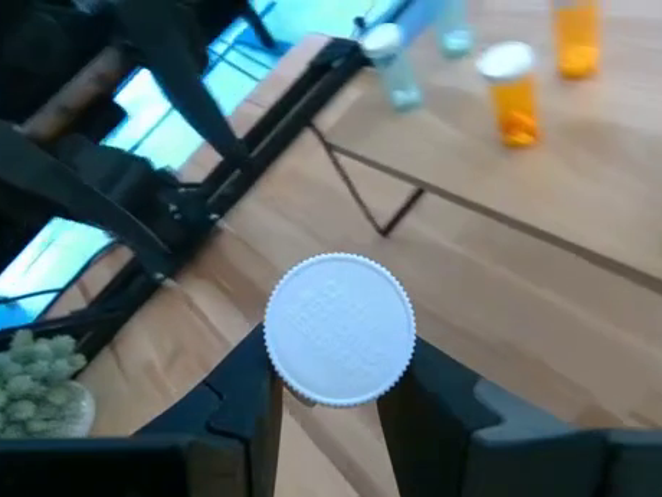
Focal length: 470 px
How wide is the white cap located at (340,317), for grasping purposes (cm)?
approx. 2.5 cm
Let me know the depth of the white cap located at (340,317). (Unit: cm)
approx. 7.9 cm
